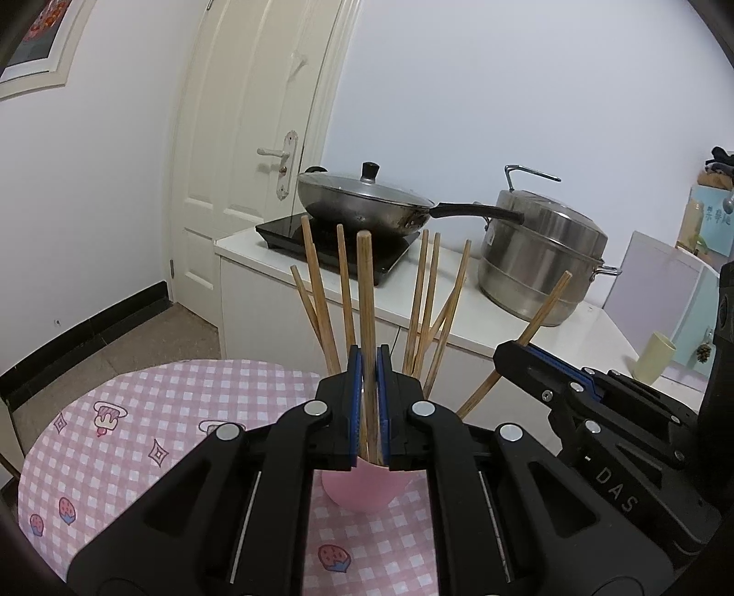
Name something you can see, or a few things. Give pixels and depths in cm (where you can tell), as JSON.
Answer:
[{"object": "white counter", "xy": [459, 312]}, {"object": "white door", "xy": [257, 138], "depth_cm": 92.8}, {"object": "pink cup", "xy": [363, 493], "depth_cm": 18.3}, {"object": "lidded wok", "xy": [367, 197], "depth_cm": 49.2}, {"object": "pale green cup", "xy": [656, 358]}, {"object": "steel steamer pot", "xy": [541, 257], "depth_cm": 45.4}]

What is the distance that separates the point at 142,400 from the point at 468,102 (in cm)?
97.5

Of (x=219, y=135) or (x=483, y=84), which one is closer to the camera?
(x=483, y=84)

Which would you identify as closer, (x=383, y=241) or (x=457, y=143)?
(x=383, y=241)

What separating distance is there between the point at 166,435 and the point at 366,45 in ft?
3.518

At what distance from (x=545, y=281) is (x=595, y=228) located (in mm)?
160

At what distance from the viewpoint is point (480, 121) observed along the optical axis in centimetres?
68.2

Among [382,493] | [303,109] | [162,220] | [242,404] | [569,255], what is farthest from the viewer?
[162,220]

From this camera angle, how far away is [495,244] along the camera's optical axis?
1.766 ft

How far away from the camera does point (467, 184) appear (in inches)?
30.10

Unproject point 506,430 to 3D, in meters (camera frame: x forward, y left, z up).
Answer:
(0.064, -0.038, -0.041)

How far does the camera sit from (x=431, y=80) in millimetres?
679

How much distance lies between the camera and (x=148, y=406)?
0.763ft

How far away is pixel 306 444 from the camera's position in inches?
2.59

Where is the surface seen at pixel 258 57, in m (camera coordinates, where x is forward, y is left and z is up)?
(0.803, 0.438, 0.898)

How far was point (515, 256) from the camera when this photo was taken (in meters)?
0.494

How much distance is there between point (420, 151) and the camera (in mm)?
774

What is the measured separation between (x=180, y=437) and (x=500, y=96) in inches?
39.65
